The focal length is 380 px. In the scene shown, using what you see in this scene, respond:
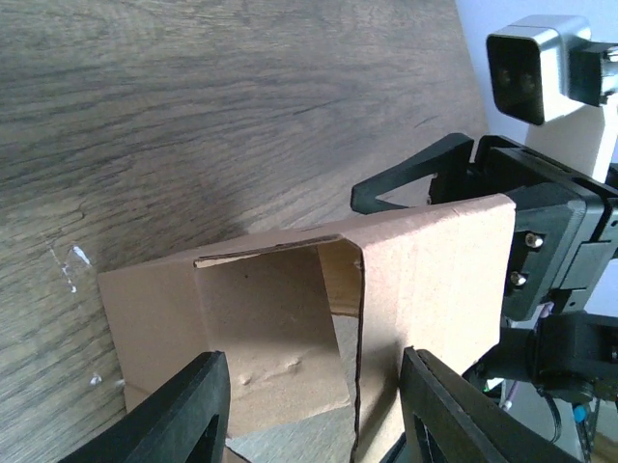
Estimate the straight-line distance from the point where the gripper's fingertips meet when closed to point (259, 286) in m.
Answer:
0.038

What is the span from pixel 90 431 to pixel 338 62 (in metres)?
0.340

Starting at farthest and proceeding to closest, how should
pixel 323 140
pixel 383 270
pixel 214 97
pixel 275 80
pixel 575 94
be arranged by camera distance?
pixel 323 140 > pixel 275 80 > pixel 214 97 > pixel 575 94 > pixel 383 270

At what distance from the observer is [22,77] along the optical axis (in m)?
0.183

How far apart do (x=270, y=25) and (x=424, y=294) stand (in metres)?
0.281

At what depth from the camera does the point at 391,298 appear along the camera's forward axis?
8.9 centimetres

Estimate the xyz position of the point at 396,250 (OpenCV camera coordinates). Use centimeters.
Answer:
(1.9, 0.4, 8.9)

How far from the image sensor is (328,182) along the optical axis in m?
0.329

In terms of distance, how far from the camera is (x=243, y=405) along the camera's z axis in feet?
0.393

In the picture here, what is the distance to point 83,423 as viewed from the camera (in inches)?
7.29

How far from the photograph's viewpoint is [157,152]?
226 mm

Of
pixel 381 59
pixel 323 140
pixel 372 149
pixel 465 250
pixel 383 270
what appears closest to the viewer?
pixel 383 270

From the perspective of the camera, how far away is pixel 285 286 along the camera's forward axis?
5.03 inches

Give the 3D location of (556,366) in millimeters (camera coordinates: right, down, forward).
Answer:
(253, 136, 388)

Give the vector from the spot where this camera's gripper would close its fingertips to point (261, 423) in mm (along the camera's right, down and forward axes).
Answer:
(-18, 28, 29)

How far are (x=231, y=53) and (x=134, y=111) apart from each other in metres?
0.091

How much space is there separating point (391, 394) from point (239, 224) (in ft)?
0.604

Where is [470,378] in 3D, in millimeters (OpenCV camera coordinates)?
(188, 171, 447)

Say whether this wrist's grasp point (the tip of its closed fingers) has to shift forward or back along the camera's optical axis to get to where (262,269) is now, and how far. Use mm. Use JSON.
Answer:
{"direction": "forward", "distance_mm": 30}

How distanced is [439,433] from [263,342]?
67 mm

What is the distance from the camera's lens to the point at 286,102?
305 millimetres

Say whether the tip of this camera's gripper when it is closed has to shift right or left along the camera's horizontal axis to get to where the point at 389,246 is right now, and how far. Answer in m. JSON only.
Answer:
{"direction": "right", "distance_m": 0.017}

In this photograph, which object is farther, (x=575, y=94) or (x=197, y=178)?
(x=197, y=178)

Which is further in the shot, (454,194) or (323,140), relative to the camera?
(323,140)

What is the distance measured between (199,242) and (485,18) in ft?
1.981

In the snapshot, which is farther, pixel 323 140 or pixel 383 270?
pixel 323 140

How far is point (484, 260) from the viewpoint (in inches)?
4.77
